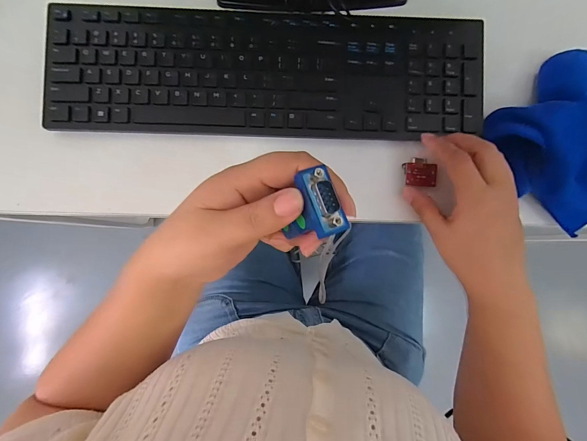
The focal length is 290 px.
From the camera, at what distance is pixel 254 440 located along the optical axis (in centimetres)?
16.8

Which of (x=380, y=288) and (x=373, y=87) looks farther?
(x=380, y=288)

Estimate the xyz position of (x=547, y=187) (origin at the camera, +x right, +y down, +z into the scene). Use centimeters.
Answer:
(24.6, -3.2, 28.3)

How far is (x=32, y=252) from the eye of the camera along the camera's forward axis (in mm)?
1131

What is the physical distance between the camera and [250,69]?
0.940 ft

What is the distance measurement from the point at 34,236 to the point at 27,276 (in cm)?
17.6

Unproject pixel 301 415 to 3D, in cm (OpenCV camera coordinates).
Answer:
(0.5, 12.4, 18.6)

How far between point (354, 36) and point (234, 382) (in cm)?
32.7

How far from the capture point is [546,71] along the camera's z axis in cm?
30.3

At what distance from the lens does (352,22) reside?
0.291 m

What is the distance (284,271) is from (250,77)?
1.156 ft

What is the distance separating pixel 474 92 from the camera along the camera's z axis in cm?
29.6

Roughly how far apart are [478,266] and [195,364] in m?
0.246

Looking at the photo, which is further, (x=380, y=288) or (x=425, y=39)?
(x=380, y=288)

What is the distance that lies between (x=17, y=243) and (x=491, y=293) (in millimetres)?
1466

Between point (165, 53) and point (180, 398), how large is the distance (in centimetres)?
30.2

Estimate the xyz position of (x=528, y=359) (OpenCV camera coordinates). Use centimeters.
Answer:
(20.1, 11.9, 25.2)

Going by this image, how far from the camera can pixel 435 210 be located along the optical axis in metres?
0.275

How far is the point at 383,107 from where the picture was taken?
0.960 ft

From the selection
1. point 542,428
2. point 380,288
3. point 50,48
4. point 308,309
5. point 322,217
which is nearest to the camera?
point 322,217

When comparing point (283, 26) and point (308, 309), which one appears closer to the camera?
point (283, 26)

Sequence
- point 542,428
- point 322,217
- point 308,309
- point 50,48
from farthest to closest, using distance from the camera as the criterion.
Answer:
point 308,309, point 50,48, point 542,428, point 322,217

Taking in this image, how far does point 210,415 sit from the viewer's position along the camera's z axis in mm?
179
